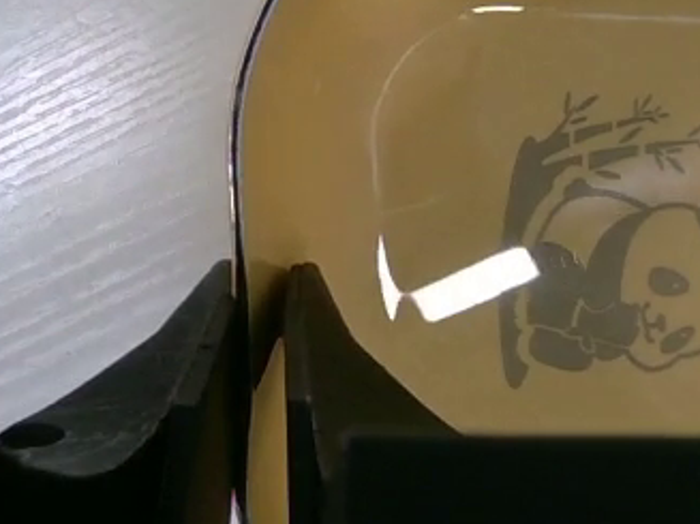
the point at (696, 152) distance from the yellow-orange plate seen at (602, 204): 1.9 centimetres
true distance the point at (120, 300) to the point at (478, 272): 7.0 centimetres
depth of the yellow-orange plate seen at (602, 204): 15.9 centimetres
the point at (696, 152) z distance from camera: 15.7 centimetres
